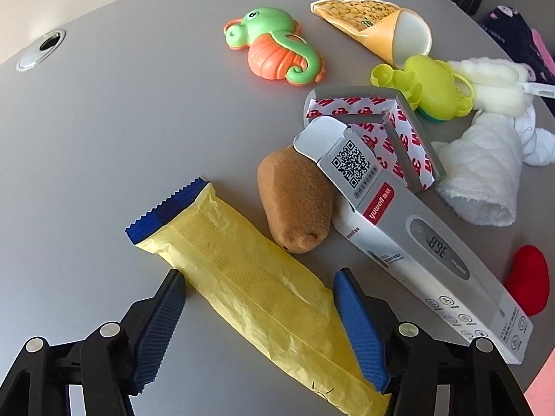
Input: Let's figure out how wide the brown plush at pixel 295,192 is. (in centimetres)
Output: Around 2.8 cm
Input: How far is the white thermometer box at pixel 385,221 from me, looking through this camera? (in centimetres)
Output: Around 10.9 cm
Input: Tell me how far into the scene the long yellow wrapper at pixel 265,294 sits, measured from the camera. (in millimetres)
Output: Around 106 mm
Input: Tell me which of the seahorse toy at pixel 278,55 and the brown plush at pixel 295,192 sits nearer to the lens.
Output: The brown plush
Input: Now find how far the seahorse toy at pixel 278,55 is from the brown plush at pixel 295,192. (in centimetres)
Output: Around 9.7 cm
